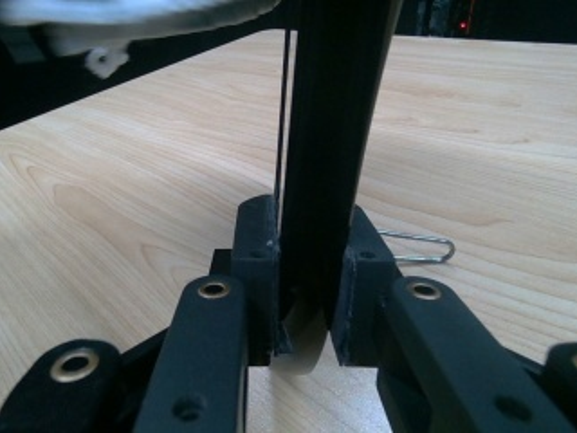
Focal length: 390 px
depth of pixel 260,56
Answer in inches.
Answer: 20.6in
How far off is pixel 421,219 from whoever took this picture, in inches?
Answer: 8.6in
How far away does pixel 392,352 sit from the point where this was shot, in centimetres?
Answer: 7.4cm
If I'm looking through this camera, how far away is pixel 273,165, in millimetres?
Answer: 284mm
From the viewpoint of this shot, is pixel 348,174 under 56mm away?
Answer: no
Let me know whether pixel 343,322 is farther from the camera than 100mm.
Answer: no
